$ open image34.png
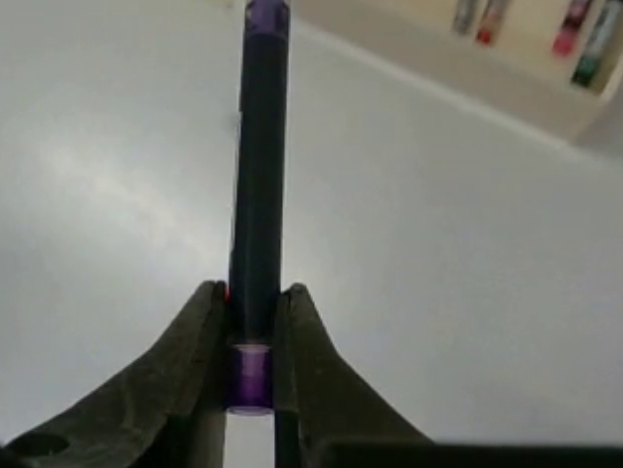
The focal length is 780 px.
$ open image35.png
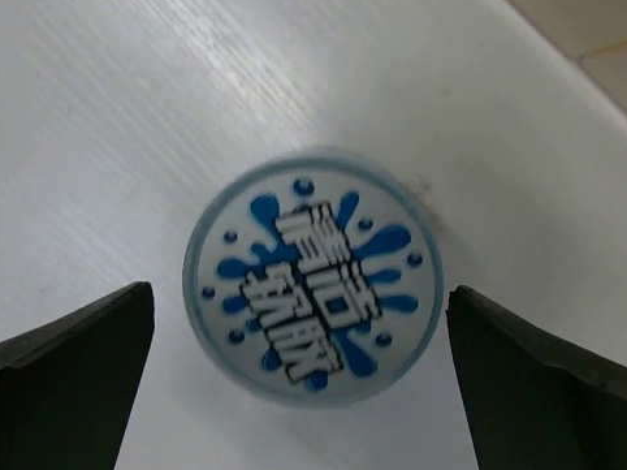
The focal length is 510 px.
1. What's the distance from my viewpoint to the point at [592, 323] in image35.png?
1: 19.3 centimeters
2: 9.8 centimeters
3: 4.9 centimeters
1
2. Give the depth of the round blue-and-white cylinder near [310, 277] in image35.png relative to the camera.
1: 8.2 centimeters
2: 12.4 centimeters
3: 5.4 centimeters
2
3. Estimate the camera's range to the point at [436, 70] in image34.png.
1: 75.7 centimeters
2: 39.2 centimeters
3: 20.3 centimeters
2
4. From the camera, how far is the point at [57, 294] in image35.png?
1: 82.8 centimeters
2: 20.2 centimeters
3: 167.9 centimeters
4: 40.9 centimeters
2
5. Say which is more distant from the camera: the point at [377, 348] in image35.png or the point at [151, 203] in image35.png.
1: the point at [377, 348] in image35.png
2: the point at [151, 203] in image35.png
2
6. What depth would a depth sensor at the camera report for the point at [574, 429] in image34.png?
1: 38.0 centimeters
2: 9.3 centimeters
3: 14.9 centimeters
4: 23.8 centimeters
1
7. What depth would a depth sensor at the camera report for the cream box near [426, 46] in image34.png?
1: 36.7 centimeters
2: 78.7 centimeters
1
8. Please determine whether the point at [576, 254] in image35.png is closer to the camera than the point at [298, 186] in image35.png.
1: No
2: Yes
1
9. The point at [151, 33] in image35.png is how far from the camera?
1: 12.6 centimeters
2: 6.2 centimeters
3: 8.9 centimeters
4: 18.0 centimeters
4
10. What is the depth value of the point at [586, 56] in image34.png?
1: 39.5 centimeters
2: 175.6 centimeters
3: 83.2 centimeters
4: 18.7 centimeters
1
